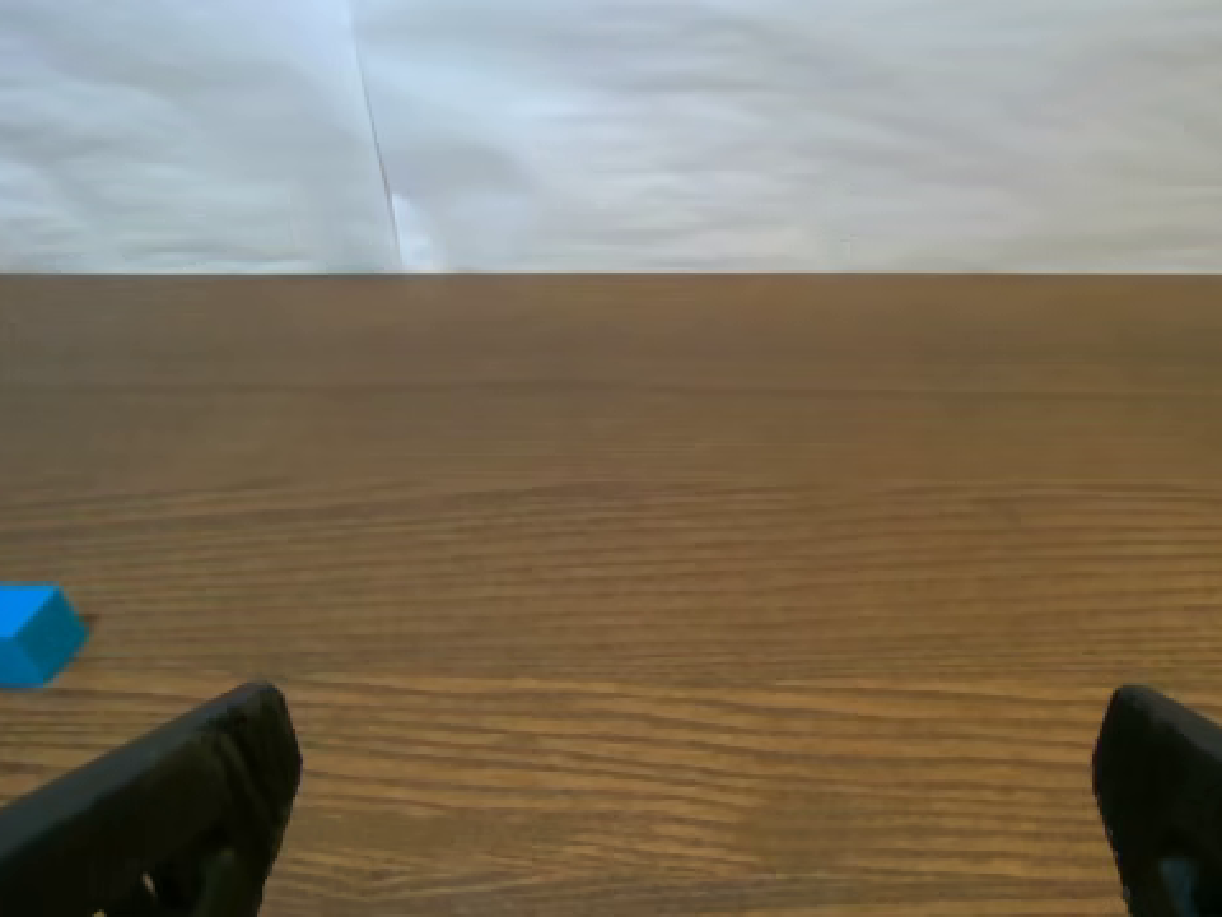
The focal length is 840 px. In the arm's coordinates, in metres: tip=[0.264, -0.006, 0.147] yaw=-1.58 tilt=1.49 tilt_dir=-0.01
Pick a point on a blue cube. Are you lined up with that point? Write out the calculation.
Blue cube: at (14, 632)
Going straight down, the gripper lands: below the picture
Gap right in the picture ≈ -0.246 m
Gap up in the picture ≈ 0.143 m
Picture right, in the arm's axes = (cos(yaw), sin(yaw)) = (cos(-1.58), sin(-1.58)) = (-0.009, -1.000)
Picture up, in the arm's axes = (-sin(yaw), cos(yaw)) = (1.000, -0.009)
Move = gap right · picture right + gap up · picture up = -0.246 · (-0.009, -1.000) + 0.143 · (1.000, -0.009) = (0.145, 0.245) m
New position = tip + move = (0.264, -0.006) + (0.145, 0.245) = (0.409, 0.239) m
Distance to move = √(0.145² + 0.245²) = 0.285 m
Lined up (within 0.02 m)? 0.285 ≥ 0.02, so no
